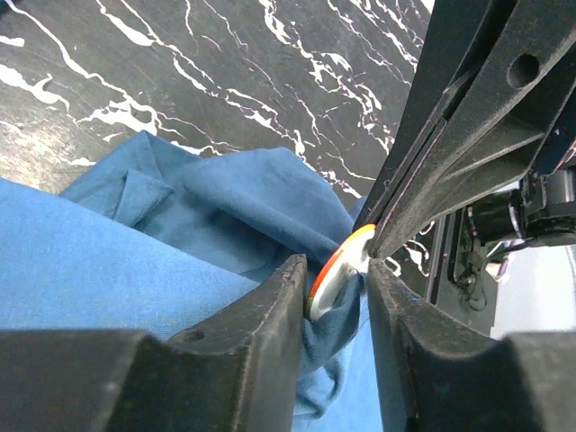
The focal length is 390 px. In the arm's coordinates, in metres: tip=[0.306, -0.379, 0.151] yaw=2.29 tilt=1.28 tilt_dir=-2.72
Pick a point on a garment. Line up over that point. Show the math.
Garment: pixel (134, 252)
Where the gripper would land: (335, 266)
Error right in the image ≈ -0.056 m
Error up in the image ≈ 0.006 m
Image right, in the arm's axes = (cos(yaw), sin(yaw)) = (cos(2.29), sin(2.29)) = (-0.659, 0.752)
Image up, in the arm's axes = (-sin(yaw), cos(yaw)) = (-0.752, -0.659)
Move = error right * image right + error up * image up = -0.056 * (-0.659, 0.752) + 0.006 * (-0.752, -0.659) = (0.032, -0.046) m
Target = tip + move = (0.306, -0.379) + (0.032, -0.046) = (0.338, -0.425) m
Length of the move = sqrt(0.032^2 + (-0.046)^2) = 0.056 m
Lined up already (within 0.02 m)? 0.056 >= 0.02, so no
